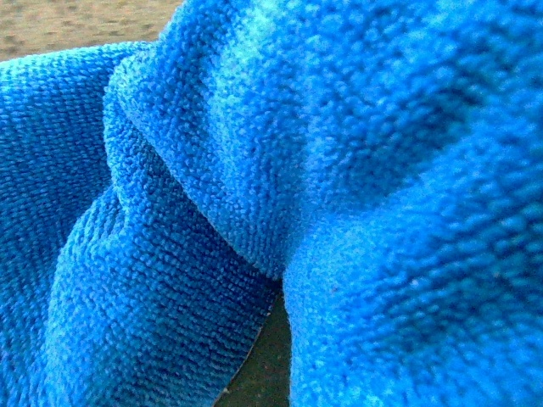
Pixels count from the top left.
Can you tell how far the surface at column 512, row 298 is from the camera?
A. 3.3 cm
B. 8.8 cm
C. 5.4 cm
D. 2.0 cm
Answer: C
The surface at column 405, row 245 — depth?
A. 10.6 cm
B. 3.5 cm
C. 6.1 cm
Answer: C
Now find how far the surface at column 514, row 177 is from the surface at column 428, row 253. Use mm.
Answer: 17 mm
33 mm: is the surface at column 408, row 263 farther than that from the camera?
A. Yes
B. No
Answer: A
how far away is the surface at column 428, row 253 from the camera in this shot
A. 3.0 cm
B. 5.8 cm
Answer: B
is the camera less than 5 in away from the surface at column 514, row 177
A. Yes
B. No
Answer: A
